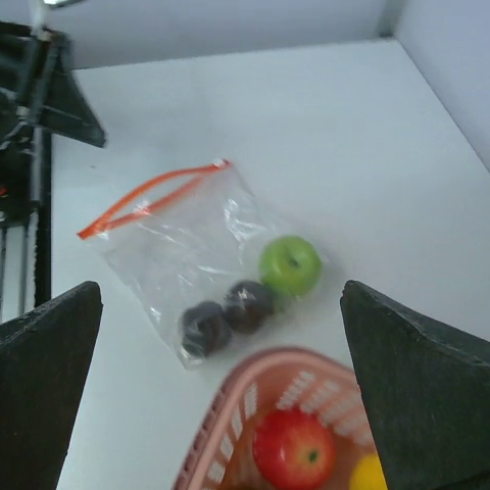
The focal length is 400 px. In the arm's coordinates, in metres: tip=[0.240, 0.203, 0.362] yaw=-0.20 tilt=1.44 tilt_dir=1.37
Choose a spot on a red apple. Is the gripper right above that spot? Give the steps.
Red apple: at (294, 449)
Where the gripper would land: (220, 390)
Error right in the image ≈ 0.070 m
Error up in the image ≈ -0.036 m
Image right, in the arm's axes = (cos(yaw), sin(yaw)) = (cos(-0.20), sin(-0.20)) = (0.980, -0.199)
Image up, in the arm's axes = (-sin(yaw), cos(yaw)) = (0.199, 0.980)
Move = error right × image right + error up × image up = 0.070 × (0.980, -0.199) + (-0.036) × (0.199, 0.980) = (0.061, -0.049) m
Target = tip + move = (0.240, 0.203) + (0.061, -0.049) = (0.301, 0.154) m
Distance to move = √(0.061² + (-0.049)²) = 0.078 m
Lined up (within 0.02 m)? 0.078 ≥ 0.02, so no
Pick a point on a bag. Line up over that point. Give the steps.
Bag: at (172, 245)
Where the gripper would land: (220, 390)
Error right in the image ≈ -0.070 m
Error up in the image ≈ 0.230 m
Image right, in the arm's axes = (cos(yaw), sin(yaw)) = (cos(-0.20), sin(-0.20)) = (0.980, -0.199)
Image up, in the arm's axes = (-sin(yaw), cos(yaw)) = (0.199, 0.980)
Move = error right × image right + error up × image up = -0.070 × (0.980, -0.199) + 0.230 × (0.199, 0.980) = (-0.023, 0.239) m
Target = tip + move = (0.240, 0.203) + (-0.023, 0.239) = (0.217, 0.442) m
Distance to move = √((-0.023)² + 0.239²) = 0.240 m
Lined up already (within 0.02 m)? 0.240 ≥ 0.02, so no
